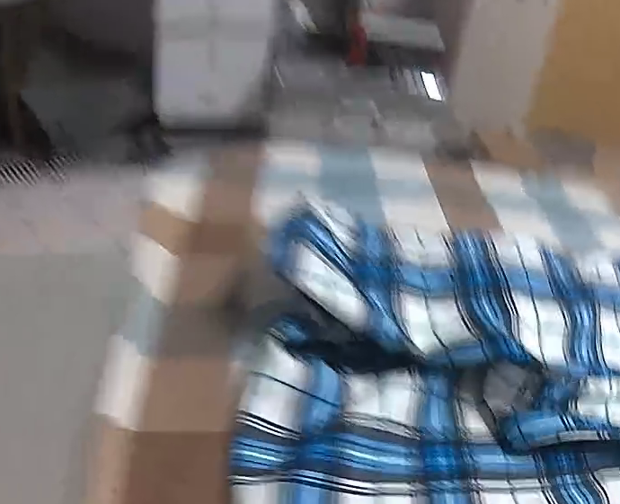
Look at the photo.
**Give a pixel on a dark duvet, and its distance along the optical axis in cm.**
There isn't a dark duvet in this view.

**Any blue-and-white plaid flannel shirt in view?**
yes

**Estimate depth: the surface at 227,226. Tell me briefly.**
51.5 centimeters, roughly.

